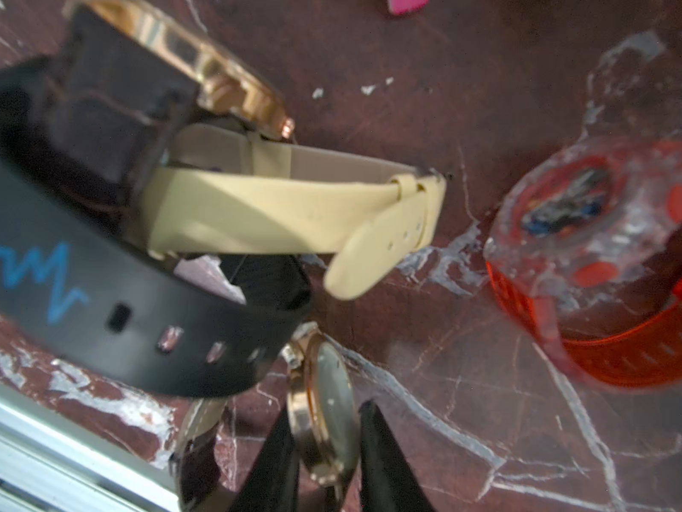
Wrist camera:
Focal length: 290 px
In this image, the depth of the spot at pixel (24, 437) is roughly 0.12 metres.
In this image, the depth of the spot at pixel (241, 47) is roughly 0.08 metres.
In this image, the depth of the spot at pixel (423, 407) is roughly 0.12 metres.
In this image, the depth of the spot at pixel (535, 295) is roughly 0.07 metres.
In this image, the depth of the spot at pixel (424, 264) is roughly 0.10 metres.
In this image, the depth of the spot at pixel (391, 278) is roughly 0.10 metres.
